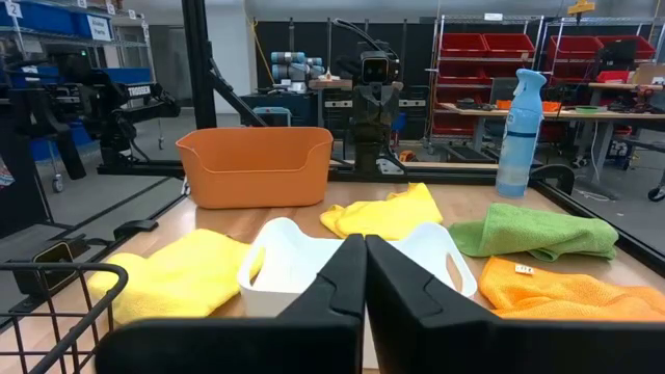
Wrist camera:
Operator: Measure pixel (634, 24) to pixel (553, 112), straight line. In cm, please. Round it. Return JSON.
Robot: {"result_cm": 254}
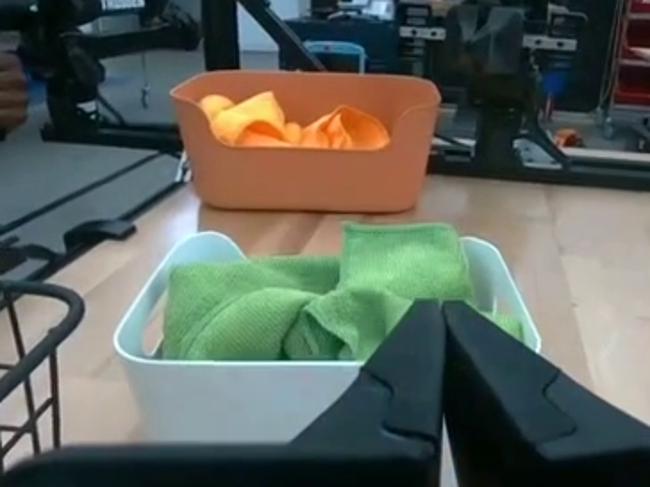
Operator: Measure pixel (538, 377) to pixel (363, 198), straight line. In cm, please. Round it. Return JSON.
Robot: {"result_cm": 52}
